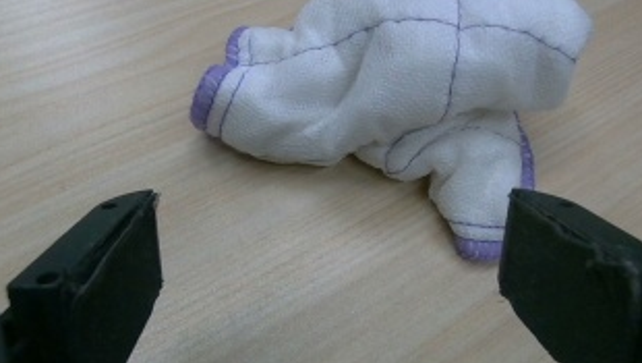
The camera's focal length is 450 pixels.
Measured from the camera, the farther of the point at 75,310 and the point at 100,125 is the point at 100,125.
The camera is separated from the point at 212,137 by 16.2 cm.
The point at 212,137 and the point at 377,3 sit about 7.3 cm from each other.
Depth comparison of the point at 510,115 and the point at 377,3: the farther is the point at 510,115.
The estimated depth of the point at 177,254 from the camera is 13.5 cm.
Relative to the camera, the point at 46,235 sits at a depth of 13.2 cm.
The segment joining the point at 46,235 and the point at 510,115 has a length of 15.6 cm.
